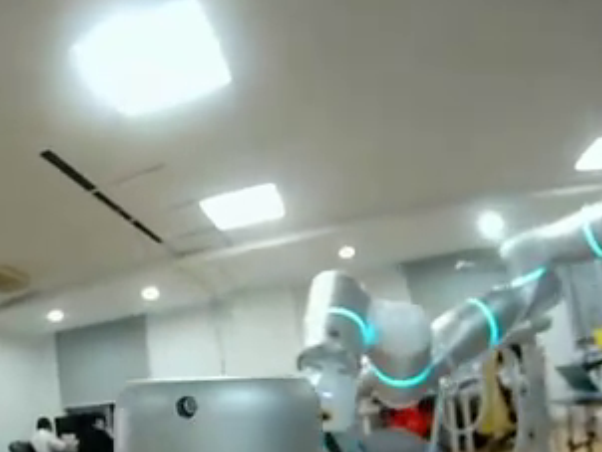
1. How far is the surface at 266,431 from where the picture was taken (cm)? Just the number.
7.5
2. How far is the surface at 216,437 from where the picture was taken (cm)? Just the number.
7.2
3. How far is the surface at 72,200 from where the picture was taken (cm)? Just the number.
273.8
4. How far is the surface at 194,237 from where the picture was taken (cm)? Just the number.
383.8
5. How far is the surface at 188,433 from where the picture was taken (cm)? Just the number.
7.2
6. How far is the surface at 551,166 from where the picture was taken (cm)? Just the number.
370.6
